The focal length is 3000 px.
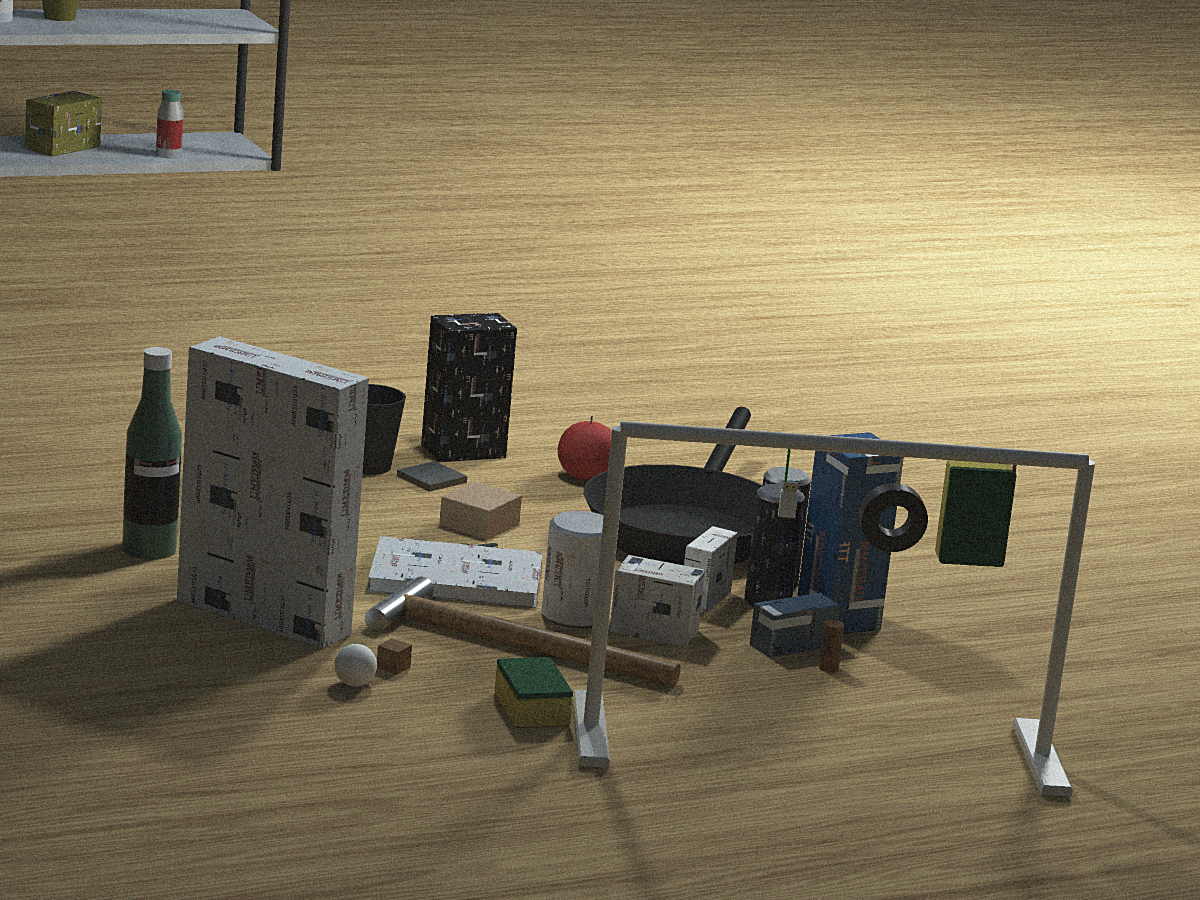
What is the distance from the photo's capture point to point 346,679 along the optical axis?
3.009 metres

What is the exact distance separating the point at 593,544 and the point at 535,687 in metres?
0.260

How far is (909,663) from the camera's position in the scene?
3214 millimetres

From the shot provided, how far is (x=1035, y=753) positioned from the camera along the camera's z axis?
2.995 metres

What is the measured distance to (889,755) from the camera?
2.987m

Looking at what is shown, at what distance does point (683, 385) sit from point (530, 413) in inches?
10.52

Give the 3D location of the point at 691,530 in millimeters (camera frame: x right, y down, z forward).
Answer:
(108, 95, 3522)

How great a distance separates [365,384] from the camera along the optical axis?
3053mm

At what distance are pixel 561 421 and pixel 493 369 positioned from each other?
8.91 inches

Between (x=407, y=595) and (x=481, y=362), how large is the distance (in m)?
0.527

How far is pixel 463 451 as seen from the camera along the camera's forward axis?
3.684m

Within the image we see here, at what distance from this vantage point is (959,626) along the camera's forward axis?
332.6 centimetres

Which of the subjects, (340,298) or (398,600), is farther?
(340,298)

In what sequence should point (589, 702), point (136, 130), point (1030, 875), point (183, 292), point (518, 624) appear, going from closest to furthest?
point (1030, 875) < point (589, 702) < point (518, 624) < point (183, 292) < point (136, 130)

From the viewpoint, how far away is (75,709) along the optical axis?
2916 millimetres

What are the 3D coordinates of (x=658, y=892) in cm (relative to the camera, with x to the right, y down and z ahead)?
(5.2, 39.4, 266.8)

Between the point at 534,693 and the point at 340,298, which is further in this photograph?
the point at 340,298
